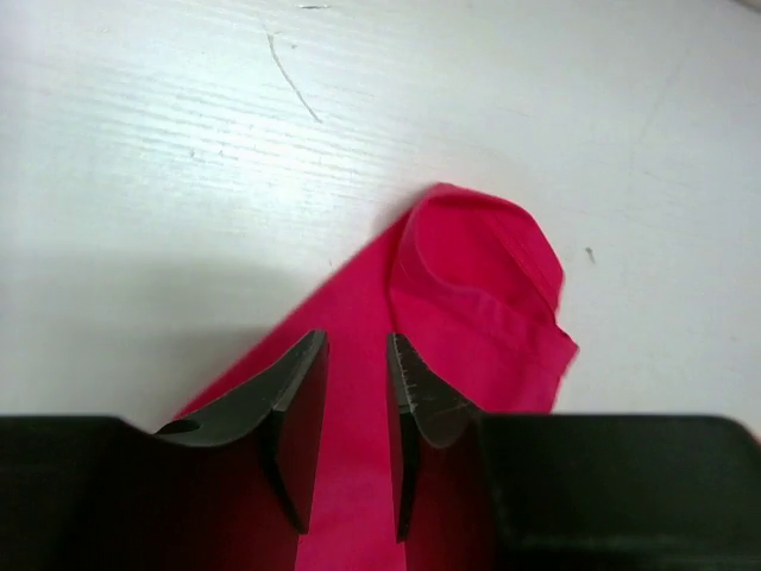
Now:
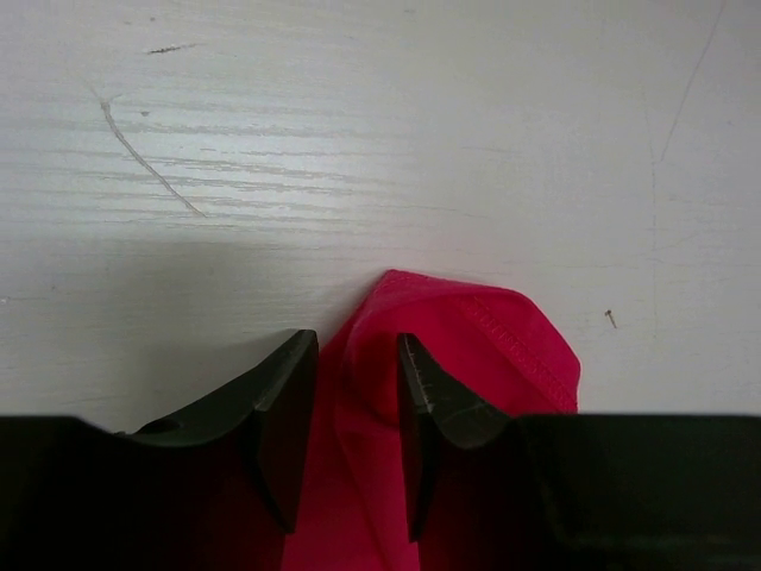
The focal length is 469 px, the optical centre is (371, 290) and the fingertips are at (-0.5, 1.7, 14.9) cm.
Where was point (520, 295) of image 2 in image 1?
[525, 212]
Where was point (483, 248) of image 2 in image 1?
[501, 181]
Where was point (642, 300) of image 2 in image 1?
[615, 246]
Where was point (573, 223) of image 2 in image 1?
[568, 177]
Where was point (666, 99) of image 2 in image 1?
[646, 97]
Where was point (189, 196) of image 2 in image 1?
[313, 108]
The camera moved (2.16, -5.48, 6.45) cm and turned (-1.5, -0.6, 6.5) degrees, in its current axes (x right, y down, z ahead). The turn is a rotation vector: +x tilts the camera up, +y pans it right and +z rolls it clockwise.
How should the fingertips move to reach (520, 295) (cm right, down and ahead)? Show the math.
Match in image 1: (525, 212)
Lens distortion: small
Corrected for the turn = (525, 212) rotated by (1.5, 0.6, -6.5) degrees = (521, 182)
Parallax in y = 182 - 295 = -113 px
Pixels from centre = 182 - 290 = -108 px
Depth = (focal length * move down - pixels from centre * move ahead) / parallax = (469 * (-5.48) - (-108) * 6.45) / (-113) = (-2570.12 - (-696.6)) / (-113) = -1873.52 / (-113) = 16.6 cm
Right of the camera = (x - centre x) * depth / focal length = (520 - 371) * 16.6 / 469 = 5.3 cm
Down from the camera = (y - centre y) * depth / focal length = (295 - 290) * 16.6 / 469 = 0.2 cm
Offset = (right, down, depth) - fingertips = (5.3, 0.2, 16.6) - (-0.5, 1.7, 14.9) = (5.8, -1.5, 1.7) cm
If I closed now, would that point be between the fingertips? no
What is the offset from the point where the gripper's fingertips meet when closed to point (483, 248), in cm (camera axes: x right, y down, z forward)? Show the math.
Match in image 1: (501, 181)
Lens distortion: small
Corrected for the turn = (501, 181) rotated by (1.5, 0.6, -6.5) degrees = (493, 153)
Parallax in y = 153 - 248 = -95 px
Pixels from centre = 153 - 290 = -137 px
Depth = (focal length * move down - pixels from centre * move ahead) / parallax = (469 * (-5.48) - (-137) * 6.45) / (-95) = (-2570.12 - (-883.65)) / (-95) = -1686.47 / (-95) = 17.8 cm
Right of the camera = (x - centre x) * depth / focal length = (483 - 371) * 17.8 / 469 = 4.3 cm
Down from the camera = (y - centre y) * depth / focal length = (248 - 290) * 17.8 / 469 = -1.6 cm
Offset = (right, down, depth) - fingertips = (4.3, -1.6, 17.8) - (-0.5, 1.7, 14.9) = (4.8, -3.3, 2.9) cm
If I closed now, would that point be between the fingertips? no
